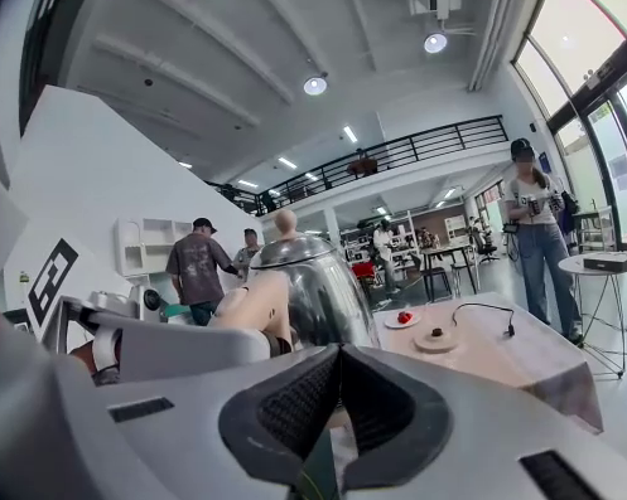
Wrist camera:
Which sits closer to the camera, the spot at <212, 202> or the spot at <186, 102>, in this frame?
=> The spot at <212, 202>
Which one is less deep in the scene, the spot at <303, 174> or the spot at <385, 292>?
=> The spot at <385, 292>
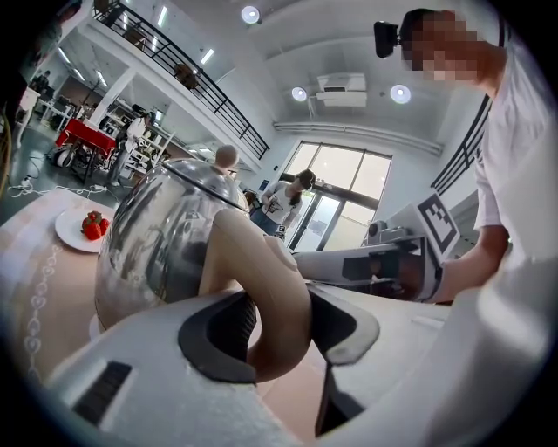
Which sits closer to the camera, the spot at <306, 120> or the spot at <358, 112>, in this frame?
=> The spot at <358, 112>
Which one is less deep in the scene, the spot at <380, 202> or the spot at <324, 176>?
=> The spot at <380, 202>
